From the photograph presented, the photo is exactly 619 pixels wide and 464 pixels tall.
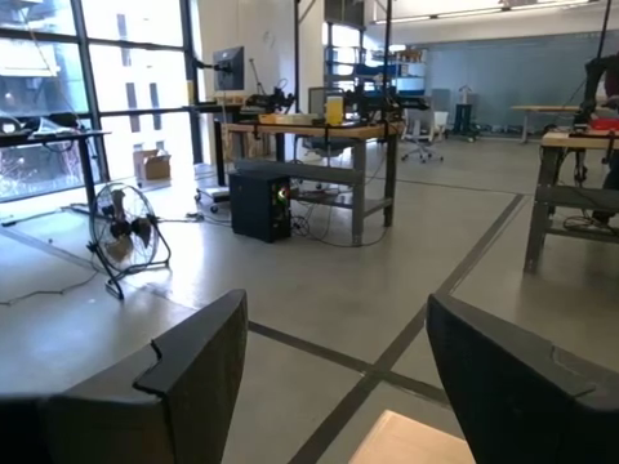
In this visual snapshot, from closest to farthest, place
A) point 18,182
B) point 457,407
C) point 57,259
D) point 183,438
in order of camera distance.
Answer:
point 183,438 → point 457,407 → point 57,259 → point 18,182

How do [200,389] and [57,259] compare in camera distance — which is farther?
[57,259]

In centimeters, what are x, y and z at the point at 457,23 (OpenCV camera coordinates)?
(165.5, -233.7, 471.2)

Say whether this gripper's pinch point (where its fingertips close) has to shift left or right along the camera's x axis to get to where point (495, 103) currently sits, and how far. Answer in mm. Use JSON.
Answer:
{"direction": "right", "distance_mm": 2124}

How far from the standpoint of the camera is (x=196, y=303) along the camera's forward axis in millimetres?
2010

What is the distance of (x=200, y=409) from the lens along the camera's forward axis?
2.82 inches

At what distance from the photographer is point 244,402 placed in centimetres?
140.2

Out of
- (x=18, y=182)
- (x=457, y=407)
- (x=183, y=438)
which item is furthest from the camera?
(x=18, y=182)

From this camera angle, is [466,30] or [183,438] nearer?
[183,438]

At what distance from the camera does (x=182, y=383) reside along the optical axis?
0.064 metres

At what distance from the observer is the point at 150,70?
4.422 m

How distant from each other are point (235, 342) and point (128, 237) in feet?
8.189

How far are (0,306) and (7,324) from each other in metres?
0.219

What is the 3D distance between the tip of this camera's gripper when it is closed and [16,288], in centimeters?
261.8

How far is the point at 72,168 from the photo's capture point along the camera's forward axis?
13.287ft

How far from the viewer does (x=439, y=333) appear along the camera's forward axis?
0.100 metres

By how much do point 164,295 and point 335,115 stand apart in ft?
5.220

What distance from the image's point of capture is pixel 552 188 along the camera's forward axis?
224.3 centimetres

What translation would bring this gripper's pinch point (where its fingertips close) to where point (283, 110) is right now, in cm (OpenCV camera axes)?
(-22.6, -102.0, 332.5)

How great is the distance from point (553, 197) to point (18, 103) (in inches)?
171.24

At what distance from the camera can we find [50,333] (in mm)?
1778

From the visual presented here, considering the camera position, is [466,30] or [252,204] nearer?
[252,204]

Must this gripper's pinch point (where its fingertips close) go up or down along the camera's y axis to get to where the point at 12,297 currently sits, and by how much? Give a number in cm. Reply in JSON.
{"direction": "down", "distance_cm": 31.4}

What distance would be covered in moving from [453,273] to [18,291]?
231.8cm

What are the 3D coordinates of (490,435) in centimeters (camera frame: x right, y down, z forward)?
(3.4, 3.8, 7.9)

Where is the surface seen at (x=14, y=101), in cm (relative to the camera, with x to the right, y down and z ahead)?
(-268.0, -119.1, 371.1)

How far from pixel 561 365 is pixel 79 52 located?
483.8cm
